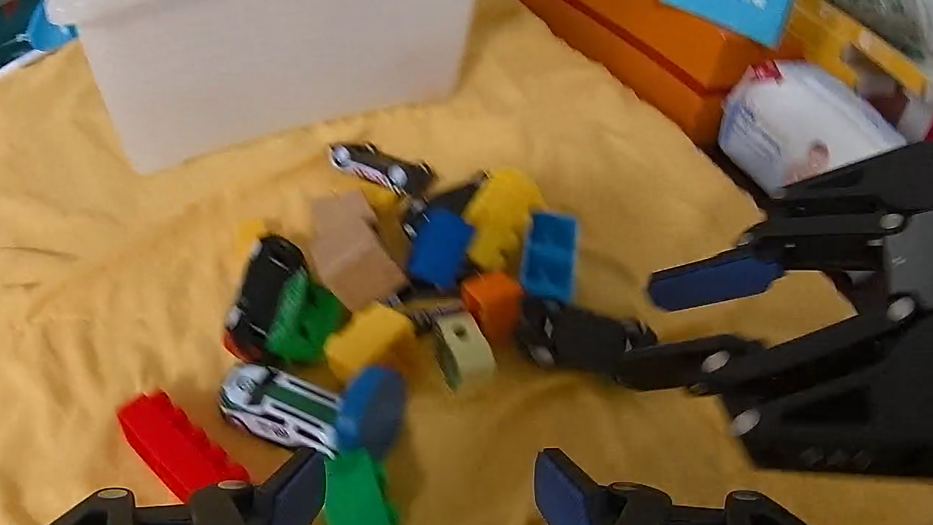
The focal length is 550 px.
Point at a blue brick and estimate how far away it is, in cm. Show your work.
Pixel: (551, 256)
Edges: (523, 251), (575, 260)
Size in pixels = √((575 - 523)² + (260 - 251)²) = 53 px
Real size ≈ 2.5 cm
Distance = focal length × real size / size in pixels = 550 × 2.5 / 53 = 25.9 cm
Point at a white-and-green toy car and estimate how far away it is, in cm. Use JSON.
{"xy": [280, 406], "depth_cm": 20.2}
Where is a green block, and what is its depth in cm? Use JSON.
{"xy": [357, 505], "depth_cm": 17.1}
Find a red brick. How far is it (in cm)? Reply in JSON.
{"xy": [177, 450], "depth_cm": 18.3}
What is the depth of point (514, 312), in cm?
23.3
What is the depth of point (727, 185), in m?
0.321
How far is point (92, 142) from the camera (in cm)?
31.4
